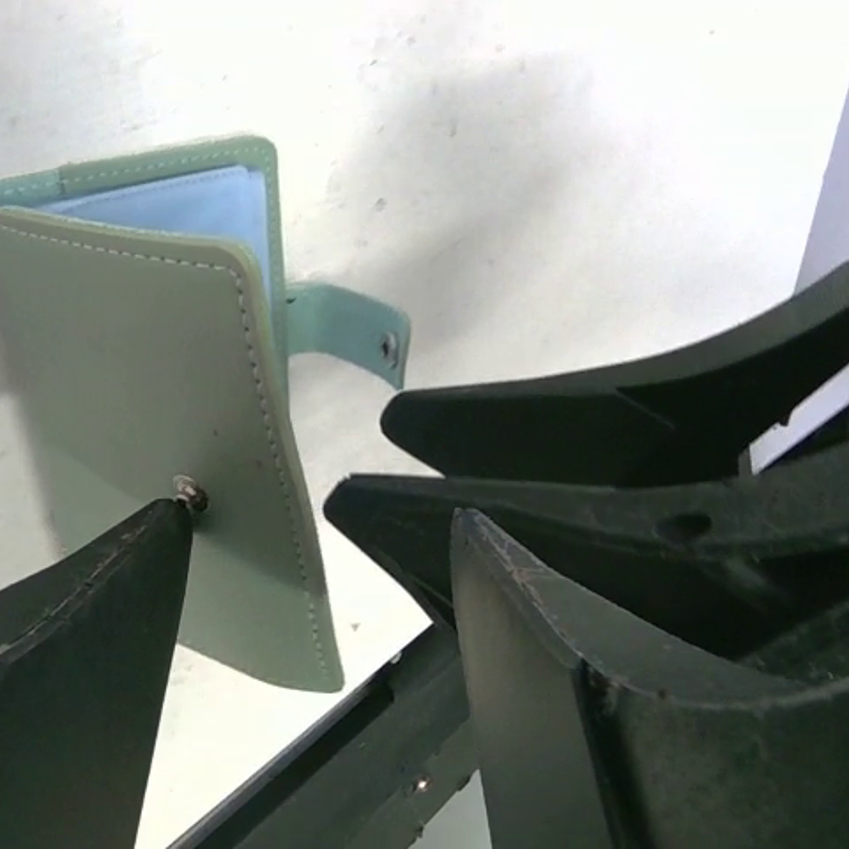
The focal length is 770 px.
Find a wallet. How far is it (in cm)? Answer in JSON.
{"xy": [156, 319], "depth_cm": 13.7}
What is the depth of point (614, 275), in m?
0.365
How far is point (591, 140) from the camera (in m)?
0.308
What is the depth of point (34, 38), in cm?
15.2
